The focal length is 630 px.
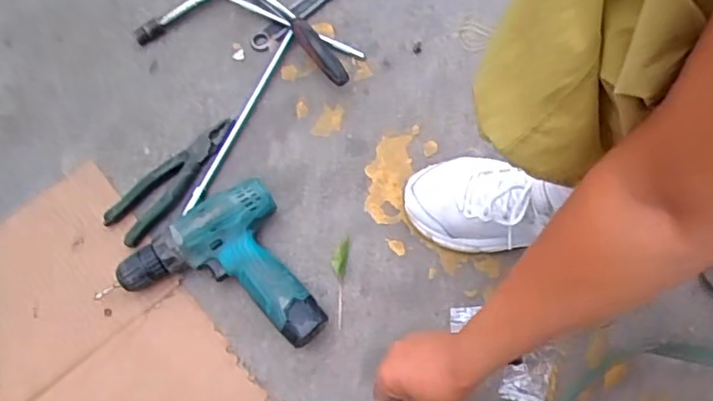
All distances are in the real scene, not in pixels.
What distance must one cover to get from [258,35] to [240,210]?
0.252 m

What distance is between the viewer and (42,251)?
0.712m

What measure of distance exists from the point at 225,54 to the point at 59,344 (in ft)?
1.295

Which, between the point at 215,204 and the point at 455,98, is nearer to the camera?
the point at 215,204

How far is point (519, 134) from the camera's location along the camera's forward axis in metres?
0.416

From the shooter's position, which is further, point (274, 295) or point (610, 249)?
point (274, 295)

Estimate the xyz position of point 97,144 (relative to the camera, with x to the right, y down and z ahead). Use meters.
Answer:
(-0.317, -0.068, 0.765)

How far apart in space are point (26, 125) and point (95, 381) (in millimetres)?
329

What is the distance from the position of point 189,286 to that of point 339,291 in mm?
167

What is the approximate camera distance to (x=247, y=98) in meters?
0.773

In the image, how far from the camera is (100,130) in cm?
76.8

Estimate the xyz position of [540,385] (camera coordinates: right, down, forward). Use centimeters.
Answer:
(19.2, 19.2, 65.2)

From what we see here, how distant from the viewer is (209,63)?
2.609 feet

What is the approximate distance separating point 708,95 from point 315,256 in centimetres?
49.9

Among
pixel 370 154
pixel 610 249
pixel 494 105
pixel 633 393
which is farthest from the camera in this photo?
pixel 370 154

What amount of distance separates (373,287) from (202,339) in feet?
0.640

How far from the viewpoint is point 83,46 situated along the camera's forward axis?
800 mm

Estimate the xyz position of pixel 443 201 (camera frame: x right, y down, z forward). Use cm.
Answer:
(9.4, 0.1, 67.3)

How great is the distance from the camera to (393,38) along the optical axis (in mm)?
792

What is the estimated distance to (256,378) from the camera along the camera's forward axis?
0.668m

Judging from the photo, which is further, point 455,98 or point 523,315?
point 455,98

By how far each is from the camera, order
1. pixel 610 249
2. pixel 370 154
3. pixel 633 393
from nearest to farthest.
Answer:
pixel 610 249 < pixel 633 393 < pixel 370 154

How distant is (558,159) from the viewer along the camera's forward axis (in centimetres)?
42.3
